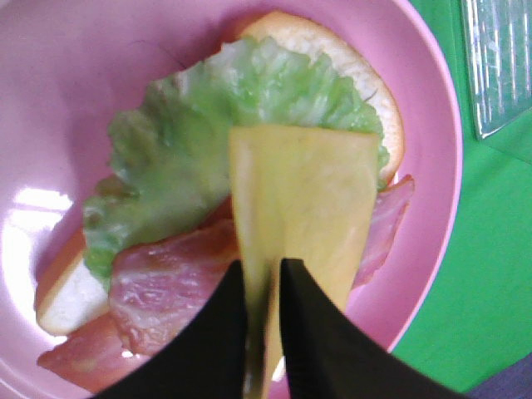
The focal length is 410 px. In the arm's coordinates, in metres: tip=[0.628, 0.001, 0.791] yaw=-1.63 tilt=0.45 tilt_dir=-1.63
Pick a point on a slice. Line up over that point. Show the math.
Slice: at (303, 182)
Going straight down, the gripper lands at: (264, 289)
Error right in the image ≈ 0.022 m
Error up in the image ≈ 0.025 m
Image right, in the arm's axes = (cos(yaw), sin(yaw)) = (cos(-1.63), sin(-1.63)) = (-0.059, -0.998)
Image up, in the arm's axes = (-sin(yaw), cos(yaw)) = (0.998, -0.059)
Move = error right × image right + error up × image up = 0.022 × (-0.059, -0.998) + 0.025 × (0.998, -0.059) = (0.024, -0.023) m
Goal = tip + move = (0.628, 0.001) + (0.024, -0.023) = (0.652, -0.022) m
Distance to move = √(0.024² + (-0.023)²) = 0.033 m
Already lined up (within 0.02 m)? 0.033 ≥ 0.02, so no
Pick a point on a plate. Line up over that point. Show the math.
Plate: at (80, 60)
Going straight down, the gripper lands at: (264, 289)
Error right in the image ≈ -0.038 m
Error up in the image ≈ 0.061 m
Image right, in the arm's axes = (cos(yaw), sin(yaw)) = (cos(-1.63), sin(-1.63)) = (-0.059, -0.998)
Image up, in the arm's axes = (-sin(yaw), cos(yaw)) = (0.998, -0.059)
Move = error right × image right + error up × image up = -0.038 × (-0.059, -0.998) + 0.061 × (0.998, -0.059) = (0.063, 0.034) m
Goal = tip + move = (0.628, 0.001) + (0.063, 0.034) = (0.691, 0.035) m
Distance to move = √(0.063² + 0.034²) = 0.072 m
Already lined up (within 0.02 m)? 0.072 ≥ 0.02, so no
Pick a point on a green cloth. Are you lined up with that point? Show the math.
Green cloth: at (470, 330)
Going straight down, the gripper lands at: (264, 289)
Error right in the image ≈ 0.193 m
Error up in the image ≈ -0.125 m
Image right, in the arm's axes = (cos(yaw), sin(yaw)) = (cos(-1.63), sin(-1.63)) = (-0.059, -0.998)
Image up, in the arm's axes = (-sin(yaw), cos(yaw)) = (0.998, -0.059)
Move = error right × image right + error up × image up = 0.193 × (-0.059, -0.998) + (-0.125) × (0.998, -0.059) = (-0.136, -0.185) m
Goal = tip + move = (0.628, 0.001) + (-0.136, -0.185) = (0.492, -0.184) m
Distance to move = √((-0.136)² + (-0.185)²) = 0.230 m
Lined up (within 0.02 m)? 0.230 ≥ 0.02, so no
